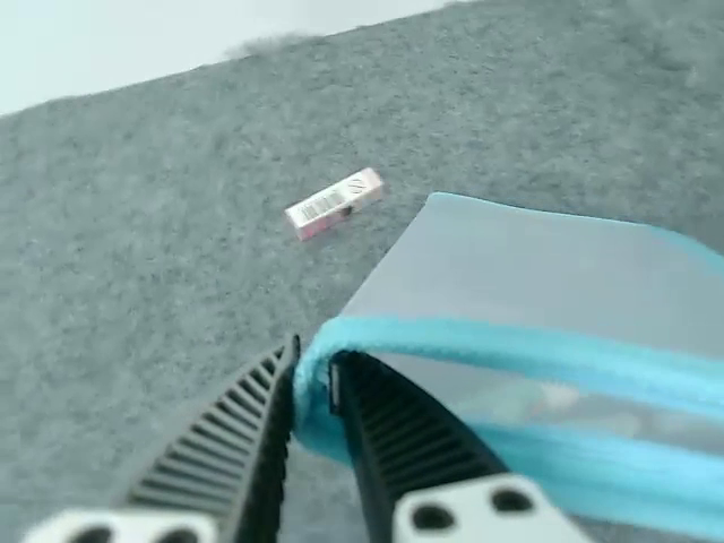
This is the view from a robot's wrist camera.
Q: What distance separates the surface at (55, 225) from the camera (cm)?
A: 30.1
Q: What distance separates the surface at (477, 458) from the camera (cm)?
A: 8.5
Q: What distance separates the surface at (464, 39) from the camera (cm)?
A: 34.2
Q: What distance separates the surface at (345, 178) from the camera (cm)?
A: 30.4
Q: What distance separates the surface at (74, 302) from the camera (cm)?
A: 27.8
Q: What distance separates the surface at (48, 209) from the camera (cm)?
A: 30.6
